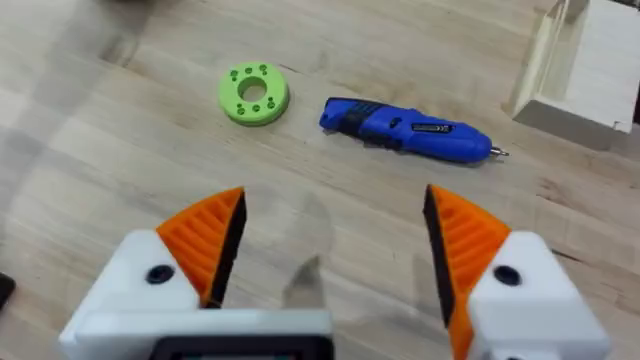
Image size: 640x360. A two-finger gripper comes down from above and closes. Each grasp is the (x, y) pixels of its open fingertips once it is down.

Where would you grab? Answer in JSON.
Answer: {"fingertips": [[255, 97], [294, 84]]}

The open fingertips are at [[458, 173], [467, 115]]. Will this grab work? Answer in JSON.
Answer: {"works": false, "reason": "off_balance"}

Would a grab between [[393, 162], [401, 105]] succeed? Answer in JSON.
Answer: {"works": true}

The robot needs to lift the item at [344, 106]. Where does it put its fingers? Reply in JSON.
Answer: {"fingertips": [[399, 163], [411, 106]]}

